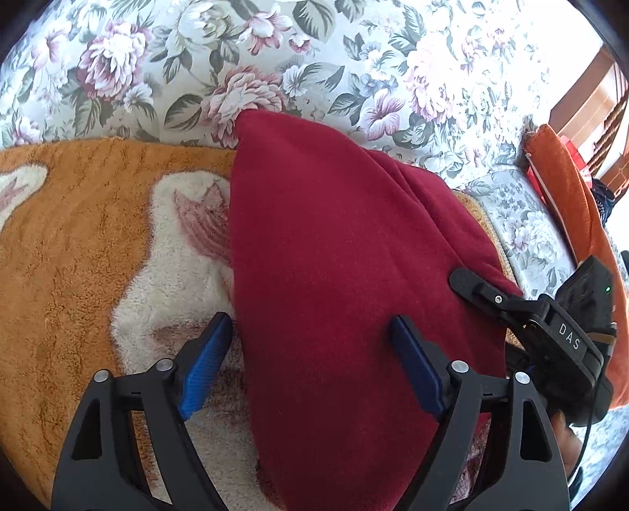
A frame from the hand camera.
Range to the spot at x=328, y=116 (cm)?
Close to 22.7 cm.
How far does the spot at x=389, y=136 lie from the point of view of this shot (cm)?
26.1 cm, roughly.
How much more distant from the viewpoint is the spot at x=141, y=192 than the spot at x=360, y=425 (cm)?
By about 6.3 cm.
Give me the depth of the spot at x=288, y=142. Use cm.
Looks like 14.6 cm.
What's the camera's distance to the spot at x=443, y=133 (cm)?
The depth is 27.8 cm.
